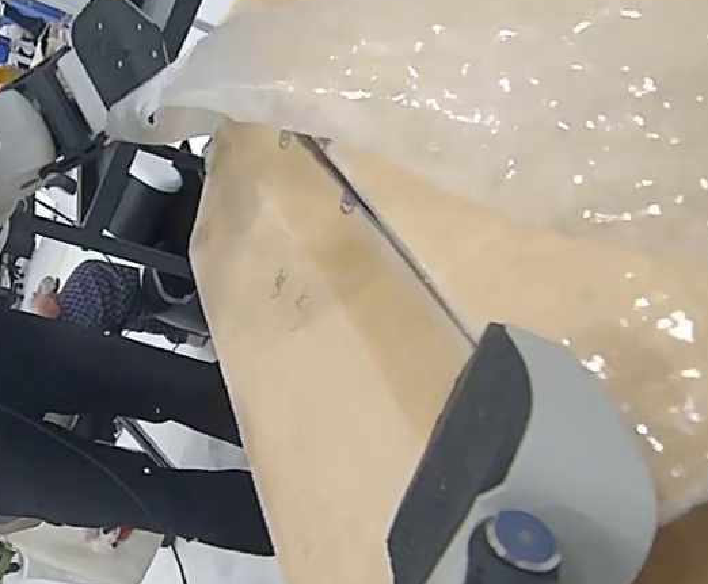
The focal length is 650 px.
measured depth of the point at (228, 235): 33.0 cm
the point at (445, 447) observed depth: 10.0 cm
the point at (573, 367) to the point at (23, 117) straight line: 26.5 cm
more distant: the point at (573, 367) or the point at (23, 117): the point at (23, 117)
measured distance the point at (228, 235) to the point at (301, 491): 14.6 cm
farther from lens, the point at (244, 416) or the point at (301, 491): the point at (244, 416)
depth reading for the point at (35, 105): 27.9 cm
